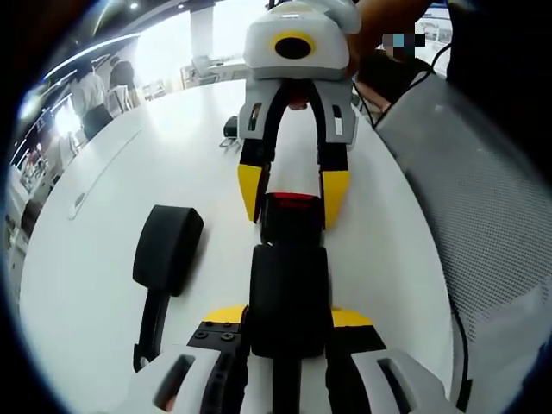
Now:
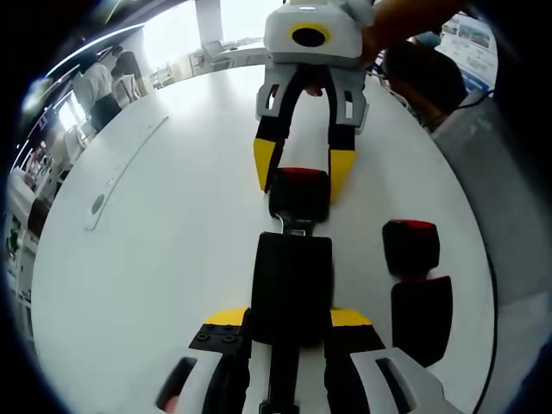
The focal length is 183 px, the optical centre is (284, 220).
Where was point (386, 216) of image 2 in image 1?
hidden
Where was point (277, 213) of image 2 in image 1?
moved
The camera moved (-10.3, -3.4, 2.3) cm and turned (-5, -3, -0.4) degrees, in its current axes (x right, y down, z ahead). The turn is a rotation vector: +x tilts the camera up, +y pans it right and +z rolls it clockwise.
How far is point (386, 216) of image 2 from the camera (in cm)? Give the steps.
In image 1: hidden, so can't triangulate
Depth by eye ≈ 16.0 cm
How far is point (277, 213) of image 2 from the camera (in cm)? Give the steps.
In image 1: it moved, so can't triangulate
Depth by eye ≈ 15.2 cm
